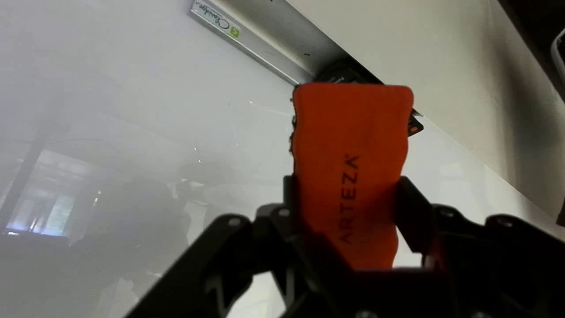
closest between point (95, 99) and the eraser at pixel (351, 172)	The eraser at pixel (351, 172).
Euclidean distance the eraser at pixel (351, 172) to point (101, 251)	8 inches.
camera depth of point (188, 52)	12 inches.
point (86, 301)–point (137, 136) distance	5 inches.
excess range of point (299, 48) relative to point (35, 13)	5 inches.
